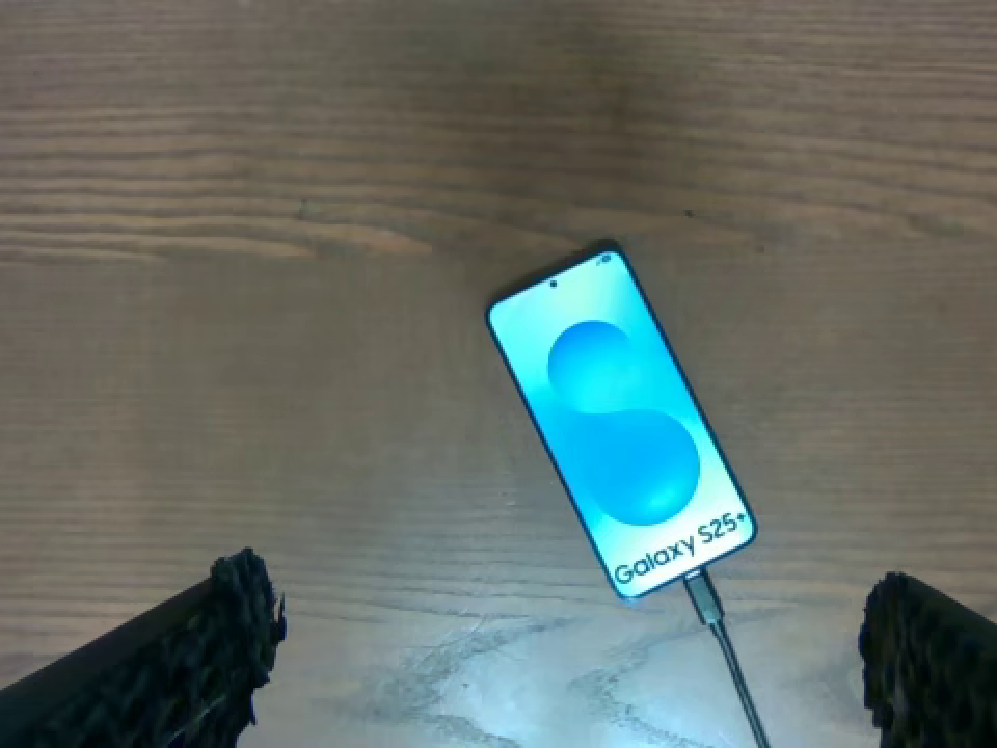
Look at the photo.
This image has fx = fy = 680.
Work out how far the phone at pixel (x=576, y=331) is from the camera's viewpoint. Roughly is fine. Around 13 inches.
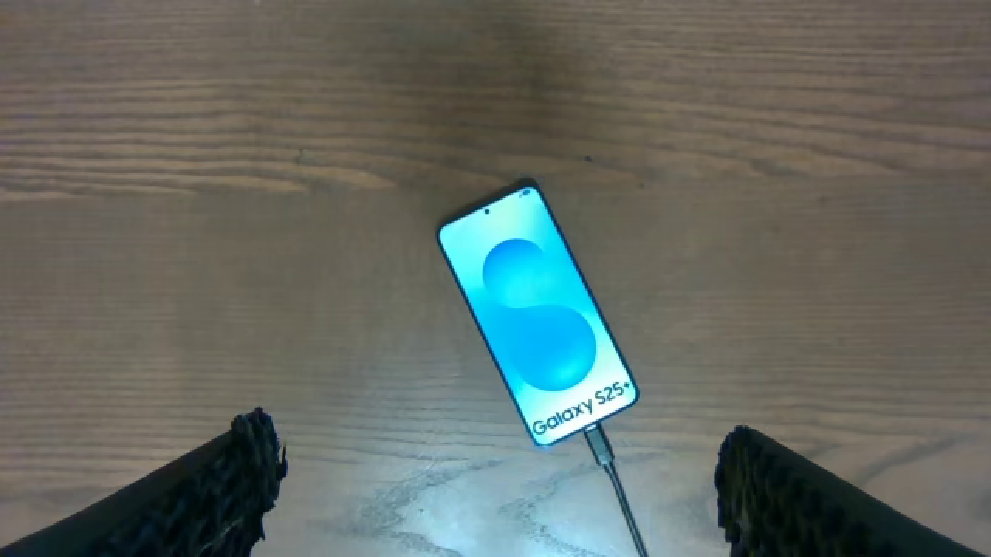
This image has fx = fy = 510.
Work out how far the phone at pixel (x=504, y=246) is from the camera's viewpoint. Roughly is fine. Around 13 inches.
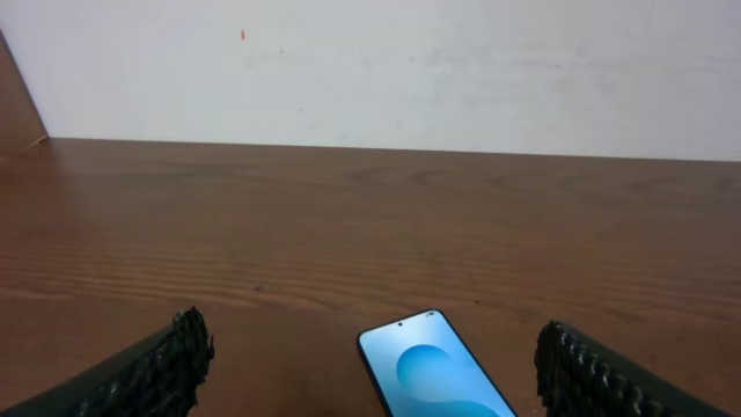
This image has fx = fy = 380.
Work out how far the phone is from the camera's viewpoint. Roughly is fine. Around 10 inches.
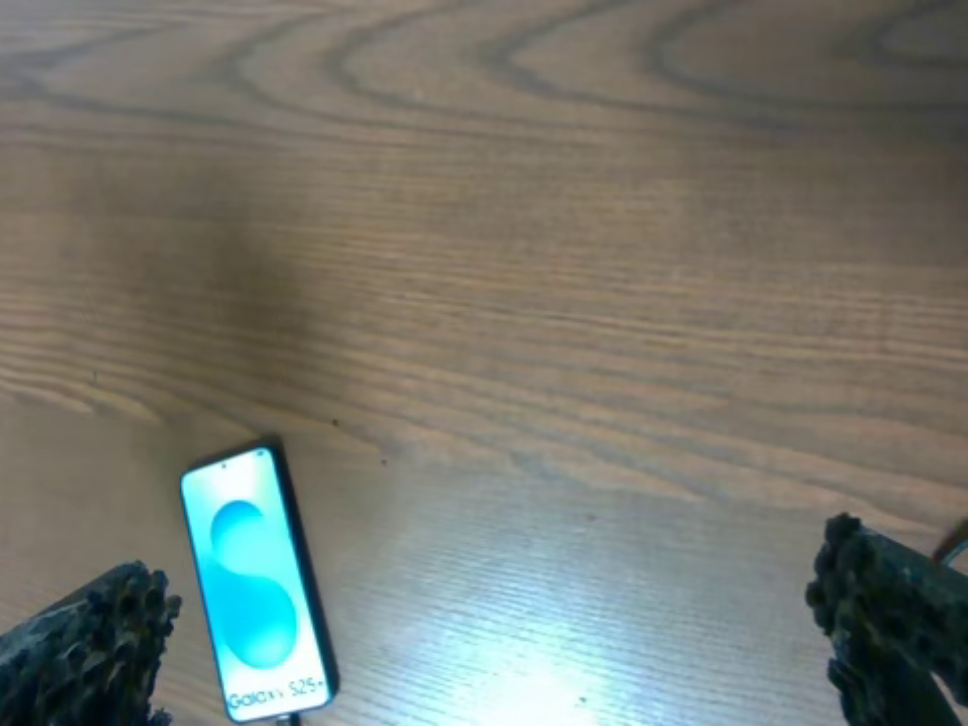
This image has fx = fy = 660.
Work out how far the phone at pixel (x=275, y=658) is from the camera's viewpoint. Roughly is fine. Around 15 inches.
